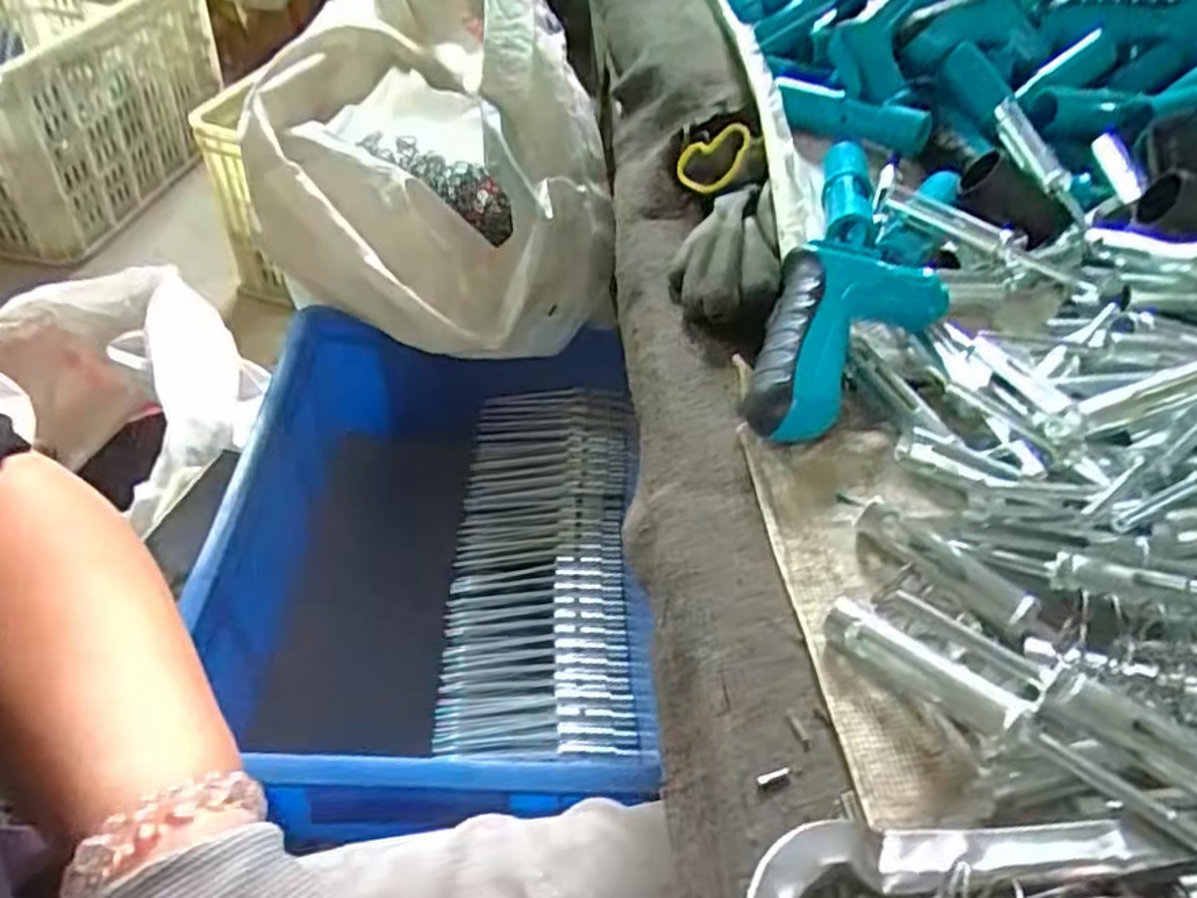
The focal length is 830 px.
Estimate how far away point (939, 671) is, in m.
0.294
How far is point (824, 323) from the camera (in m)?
0.390
